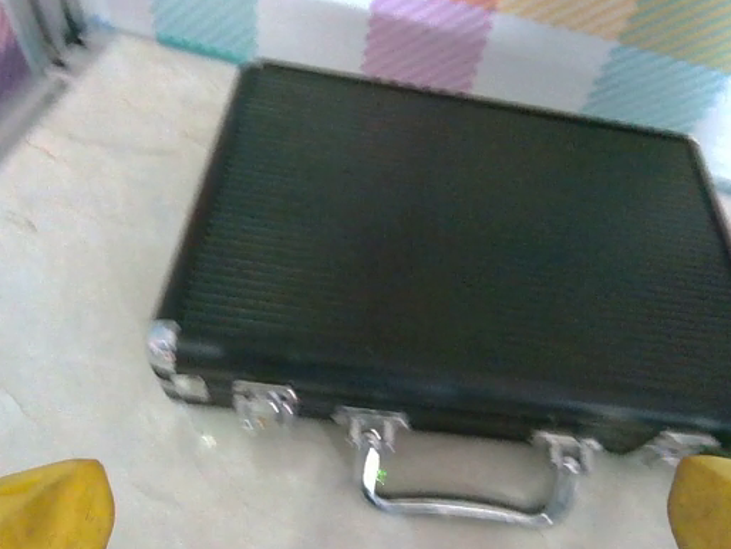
farther object (the spot at pixel (266, 393) | the spot at pixel (413, 23)):
the spot at pixel (413, 23)
the black case at (464, 263) depth (from camera):
27 cm
the spot at pixel (22, 332)-to-spot at pixel (505, 44) depth gap:
11 cm
closer to viewer the spot at pixel (423, 67) vs the spot at pixel (701, 172):
the spot at pixel (701, 172)
the spot at pixel (374, 505) depth (from camera):
26 cm
est. distance the spot at pixel (701, 172) to the black case at (464, 263):
18 cm
the spot at pixel (505, 44)–the spot at pixel (266, 393) distance:
31 cm
